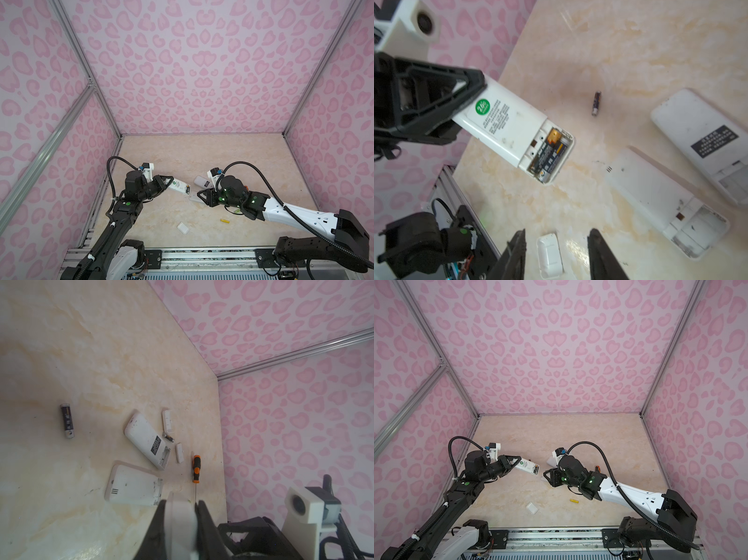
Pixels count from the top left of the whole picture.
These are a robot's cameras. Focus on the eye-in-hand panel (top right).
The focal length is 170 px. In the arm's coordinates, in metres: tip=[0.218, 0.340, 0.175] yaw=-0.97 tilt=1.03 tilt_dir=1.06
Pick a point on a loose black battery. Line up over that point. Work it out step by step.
Loose black battery: at (596, 103)
Going straight down, the gripper lands at: (629, 229)
Gap right in the picture ~ -0.019 m
Gap up in the picture ~ 0.186 m
Picture right, in the arm's axes = (cos(yaw), sin(yaw)) = (cos(-0.97), sin(-0.97)) = (0.565, -0.825)
Picture up, in the arm's axes = (-sin(yaw), cos(yaw)) = (0.825, 0.565)
Move = gap right * picture right + gap up * picture up = -0.019 * (0.565, -0.825) + 0.186 * (0.825, 0.565) = (0.143, 0.121) m
Target = tip + move = (0.218, 0.340) + (0.143, 0.121) = (0.361, 0.461) m
Distance to move = sqrt(0.143**2 + 0.121**2) = 0.187 m
Lined up before moving (within 0.02 m)? 0.187 >= 0.02, so no
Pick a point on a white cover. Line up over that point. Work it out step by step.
White cover: at (549, 255)
Going straight down, the gripper lands at: (629, 229)
Gap right in the picture ~ -0.127 m
Gap up in the picture ~ -0.037 m
Picture right, in the arm's axes = (cos(yaw), sin(yaw)) = (cos(-0.97), sin(-0.97)) = (0.565, -0.825)
Picture up, in the arm's axes = (-sin(yaw), cos(yaw)) = (0.825, 0.565)
Move = gap right * picture right + gap up * picture up = -0.127 * (0.565, -0.825) + (-0.037) * (0.825, 0.565) = (-0.102, 0.084) m
Target = tip + move = (0.218, 0.340) + (-0.102, 0.084) = (0.116, 0.424) m
Distance to move = sqrt((-0.102)**2 + 0.084**2) = 0.132 m
Lined up before moving (within 0.02 m)? 0.132 >= 0.02, so no
